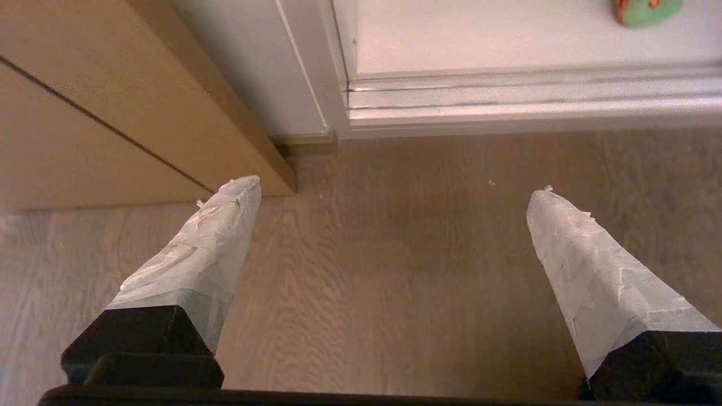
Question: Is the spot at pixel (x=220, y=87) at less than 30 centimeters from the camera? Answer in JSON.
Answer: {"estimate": false}

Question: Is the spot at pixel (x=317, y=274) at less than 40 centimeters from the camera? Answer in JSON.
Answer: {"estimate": false}

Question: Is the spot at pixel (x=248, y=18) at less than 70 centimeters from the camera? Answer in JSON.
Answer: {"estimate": true}

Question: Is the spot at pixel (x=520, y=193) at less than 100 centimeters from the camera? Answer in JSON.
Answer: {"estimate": true}

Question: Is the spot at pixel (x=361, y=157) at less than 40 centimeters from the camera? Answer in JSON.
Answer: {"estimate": false}

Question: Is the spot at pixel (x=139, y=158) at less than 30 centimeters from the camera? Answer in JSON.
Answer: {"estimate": false}

